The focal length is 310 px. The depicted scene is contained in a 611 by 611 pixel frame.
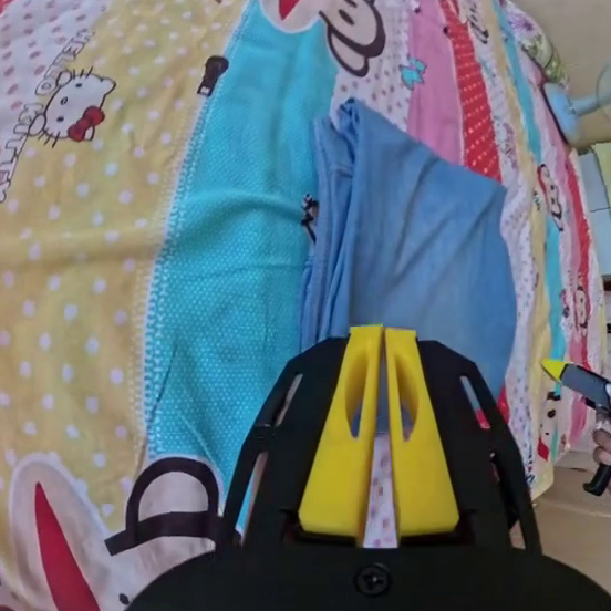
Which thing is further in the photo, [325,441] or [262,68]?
[262,68]

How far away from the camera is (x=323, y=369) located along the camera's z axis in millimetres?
101

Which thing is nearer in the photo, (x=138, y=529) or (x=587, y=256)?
(x=138, y=529)

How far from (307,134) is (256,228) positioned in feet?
0.315

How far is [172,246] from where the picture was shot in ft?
0.563

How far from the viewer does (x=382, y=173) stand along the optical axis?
251mm

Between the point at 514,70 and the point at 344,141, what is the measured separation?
2.425 feet

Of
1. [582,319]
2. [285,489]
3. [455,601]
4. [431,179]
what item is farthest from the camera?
[582,319]

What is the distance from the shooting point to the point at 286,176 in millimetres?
217

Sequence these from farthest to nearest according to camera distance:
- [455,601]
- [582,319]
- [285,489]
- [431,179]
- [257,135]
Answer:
[582,319]
[431,179]
[257,135]
[285,489]
[455,601]

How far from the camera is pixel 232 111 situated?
197 millimetres

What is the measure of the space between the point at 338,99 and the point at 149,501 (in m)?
0.327

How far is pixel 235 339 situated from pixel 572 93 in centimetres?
142.0

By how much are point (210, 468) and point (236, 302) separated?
9.7cm

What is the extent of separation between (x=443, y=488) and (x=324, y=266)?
0.568ft

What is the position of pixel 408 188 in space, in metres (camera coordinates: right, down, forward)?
(0.090, -0.109, 0.267)

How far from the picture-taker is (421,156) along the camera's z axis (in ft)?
0.924

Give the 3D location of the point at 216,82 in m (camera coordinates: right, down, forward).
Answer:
(-0.072, -0.155, 0.191)

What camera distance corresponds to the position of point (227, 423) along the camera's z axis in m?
0.177

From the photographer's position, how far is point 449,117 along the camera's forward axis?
13.57 inches

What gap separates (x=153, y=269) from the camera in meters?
0.166

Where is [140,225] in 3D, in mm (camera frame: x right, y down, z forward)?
(-93, -44, 163)

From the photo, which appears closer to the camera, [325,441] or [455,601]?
[455,601]
